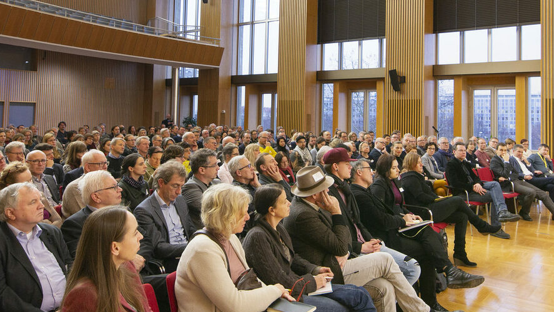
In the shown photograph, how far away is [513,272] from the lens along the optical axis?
15.0 ft

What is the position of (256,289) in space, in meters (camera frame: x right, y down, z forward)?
(-0.08, 0.58, 2.20)

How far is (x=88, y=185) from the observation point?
2.85 meters

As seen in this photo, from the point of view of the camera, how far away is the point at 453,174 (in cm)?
591

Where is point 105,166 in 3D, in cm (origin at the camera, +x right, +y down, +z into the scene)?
(-139, 7, 407)

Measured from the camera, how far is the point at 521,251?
17.3 feet

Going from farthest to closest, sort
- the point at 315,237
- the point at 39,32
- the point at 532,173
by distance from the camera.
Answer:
the point at 39,32
the point at 532,173
the point at 315,237

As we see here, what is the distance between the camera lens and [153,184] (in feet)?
13.0

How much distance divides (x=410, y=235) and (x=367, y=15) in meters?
9.86

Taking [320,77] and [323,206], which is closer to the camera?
[323,206]

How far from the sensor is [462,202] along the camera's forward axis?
4.67 meters

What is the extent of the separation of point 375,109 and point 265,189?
10.9m

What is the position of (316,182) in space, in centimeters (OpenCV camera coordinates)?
(25, 15, 295)

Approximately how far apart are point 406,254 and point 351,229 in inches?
21.3

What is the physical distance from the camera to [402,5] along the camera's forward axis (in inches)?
451

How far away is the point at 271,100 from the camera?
15185mm

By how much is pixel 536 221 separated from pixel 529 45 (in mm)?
4983

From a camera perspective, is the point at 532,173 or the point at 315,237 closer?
the point at 315,237

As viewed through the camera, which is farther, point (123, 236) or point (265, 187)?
point (265, 187)

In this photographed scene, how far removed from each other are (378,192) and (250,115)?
38.8ft

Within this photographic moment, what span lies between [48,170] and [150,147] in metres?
1.10

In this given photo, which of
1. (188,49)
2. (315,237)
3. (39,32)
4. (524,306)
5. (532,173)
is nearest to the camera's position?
(315,237)

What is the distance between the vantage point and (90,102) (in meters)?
16.0
